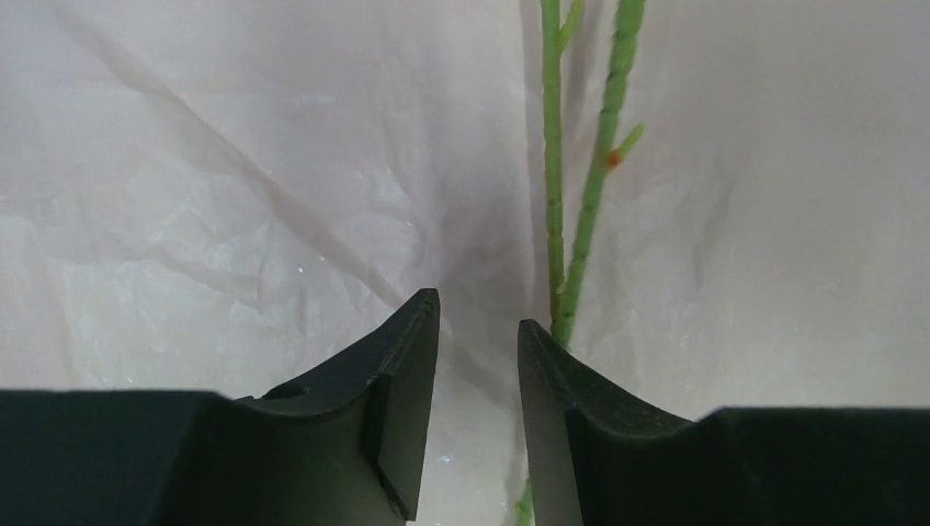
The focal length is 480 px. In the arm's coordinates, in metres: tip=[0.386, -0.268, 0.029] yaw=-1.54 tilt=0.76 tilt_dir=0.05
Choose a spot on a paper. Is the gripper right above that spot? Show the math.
Paper: at (272, 153)
Spot straight below the gripper: (471, 320)
Gap right in the image ≈ -0.064 m
Gap up in the image ≈ 0.054 m
Image right, in the arm's axes = (cos(yaw), sin(yaw)) = (cos(-1.54), sin(-1.54)) = (0.031, -1.000)
Image up, in the arm's axes = (-sin(yaw), cos(yaw)) = (1.000, 0.031)
Move = gap right · image right + gap up · image up = -0.064 · (0.031, -1.000) + 0.054 · (1.000, 0.031) = (0.052, 0.066) m
Goal = tip + move = (0.386, -0.268) + (0.052, 0.066) = (0.438, -0.202) m
Distance to move = √(0.052² + 0.066²) = 0.084 m
Lined up (within 0.02 m)? 0.084 ≥ 0.02, so no
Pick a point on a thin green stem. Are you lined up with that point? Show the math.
Thin green stem: at (627, 26)
Spot straight below the gripper: (471, 320)
Gap right in the image ≈ 0.046 m
Gap up in the image ≈ 0.093 m
Image right, in the arm's axes = (cos(yaw), sin(yaw)) = (cos(-1.54), sin(-1.54)) = (0.031, -1.000)
Image up, in the arm's axes = (-sin(yaw), cos(yaw)) = (1.000, 0.031)
Move = gap right · image right + gap up · image up = 0.046 · (0.031, -1.000) + 0.093 · (1.000, 0.031) = (0.094, -0.043) m
Goal = tip + move = (0.386, -0.268) + (0.094, -0.043) = (0.480, -0.311) m
Distance to move = √(0.094² + (-0.043)²) = 0.103 m
Lined up (within 0.02 m)? 0.103 ≥ 0.02, so no
